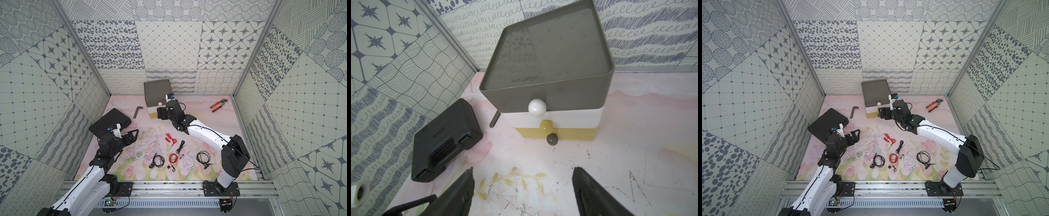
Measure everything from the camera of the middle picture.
how far sideways is the drawer at x=548, y=90 from the tool tip
Measure in metres. Roughly is fine.
right: 0.03
Let me know the depth of the drawer at x=548, y=90. Measure in metres. Roughly is fine.
0.17
Determine the vertical component, in the gripper camera image, of the drawer at x=548, y=90's offset from the gripper's pointing line. Measure in metres. Roughly is fine.
up: 0.03
